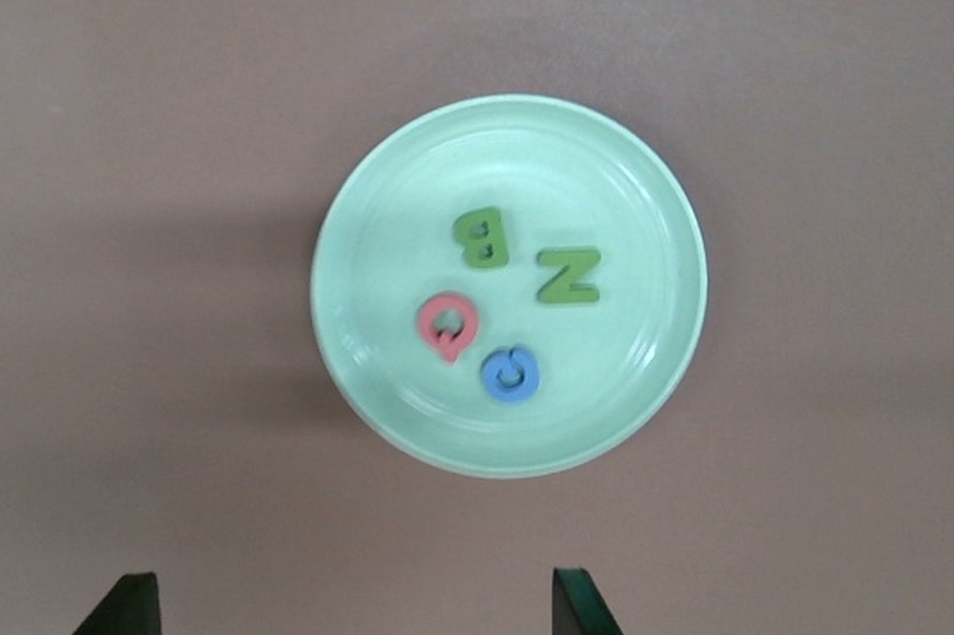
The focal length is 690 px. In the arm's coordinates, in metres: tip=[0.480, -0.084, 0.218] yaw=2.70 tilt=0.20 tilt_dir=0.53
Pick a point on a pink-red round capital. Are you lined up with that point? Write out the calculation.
Pink-red round capital: at (447, 327)
Spot straight below the gripper: (421, 335)
Offset right in the image ≈ 0.013 m
Offset up in the image ≈ 0.003 m
Image right, in the arm's axes = (cos(yaw), sin(yaw)) = (cos(2.70), sin(2.70)) = (-0.904, 0.427)
Image up, in the arm's axes = (-sin(yaw), cos(yaw)) = (-0.427, -0.904)
Move = offset right × image right + offset up × image up = 0.013 × (-0.904, 0.427) + 0.003 × (-0.427, -0.904) = (-0.013, 0.003) m
Target = tip + move = (0.480, -0.084) + (-0.013, 0.003) = (0.467, -0.081) m
Length of the move = √((-0.013)² + 0.003²) = 0.013 m
Lined up (within 0.02 m)? 0.013 < 0.02, so yes
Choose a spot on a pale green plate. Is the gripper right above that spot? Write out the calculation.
Pale green plate: at (607, 173)
Spot straight below the gripper: (421, 335)
Offset right in the image ≈ 0.092 m
Offset up in the image ≈ 0.083 m
Image right, in the arm's axes = (cos(yaw), sin(yaw)) = (cos(2.70), sin(2.70)) = (-0.904, 0.427)
Image up, in the arm's axes = (-sin(yaw), cos(yaw)) = (-0.427, -0.904)
Move = offset right × image right + offset up × image up = 0.092 × (-0.904, 0.427) + 0.083 × (-0.427, -0.904) = (-0.119, -0.036) m
Target = tip + move = (0.480, -0.084) + (-0.119, -0.036) = (0.361, -0.120) m
Length of the move = √((-0.119)² + (-0.036)²) = 0.124 m
Lined up (within 0.02 m)? 0.124 ≥ 0.02, so no
